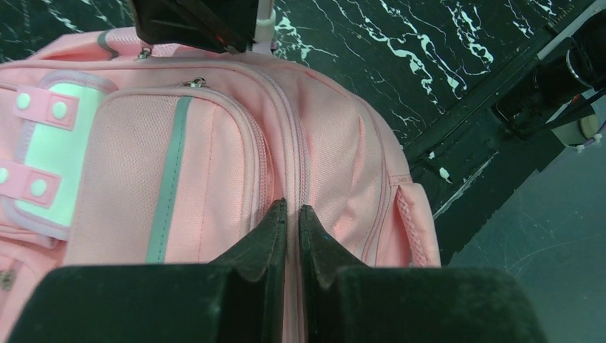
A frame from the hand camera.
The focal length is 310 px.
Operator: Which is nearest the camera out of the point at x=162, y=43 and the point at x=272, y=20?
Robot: The point at x=162, y=43.
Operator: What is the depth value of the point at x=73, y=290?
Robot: About 32 millimetres.
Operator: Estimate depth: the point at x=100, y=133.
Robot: About 175 millimetres.
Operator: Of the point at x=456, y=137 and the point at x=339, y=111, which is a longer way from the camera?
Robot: The point at x=456, y=137.
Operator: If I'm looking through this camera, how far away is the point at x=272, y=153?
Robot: About 157 millimetres.
